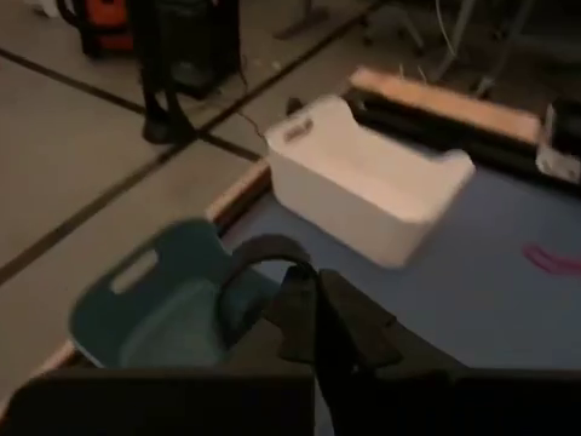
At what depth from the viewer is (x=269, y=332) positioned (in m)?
0.069

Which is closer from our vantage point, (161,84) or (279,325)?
(279,325)

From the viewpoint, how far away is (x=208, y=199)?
171.5 centimetres

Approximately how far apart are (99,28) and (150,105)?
972 millimetres

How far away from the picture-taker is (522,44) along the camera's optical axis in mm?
2258

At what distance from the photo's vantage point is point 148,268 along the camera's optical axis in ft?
1.084

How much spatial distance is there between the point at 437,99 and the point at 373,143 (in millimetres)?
247

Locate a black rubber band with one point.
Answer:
[256, 262]

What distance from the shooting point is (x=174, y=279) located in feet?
1.179

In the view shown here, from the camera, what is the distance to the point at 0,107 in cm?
218.9

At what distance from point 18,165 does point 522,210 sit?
2.097 meters

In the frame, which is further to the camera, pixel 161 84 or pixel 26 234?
pixel 161 84

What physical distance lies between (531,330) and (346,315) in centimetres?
37.2

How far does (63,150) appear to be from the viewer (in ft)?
6.310

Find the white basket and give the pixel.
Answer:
[364, 182]

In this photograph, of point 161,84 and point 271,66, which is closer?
point 161,84

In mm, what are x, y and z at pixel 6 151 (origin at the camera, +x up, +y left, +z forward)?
(327, 1406, 1899)

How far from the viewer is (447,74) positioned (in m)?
2.547

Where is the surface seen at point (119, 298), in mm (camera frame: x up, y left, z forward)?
(-65, 138, 312)
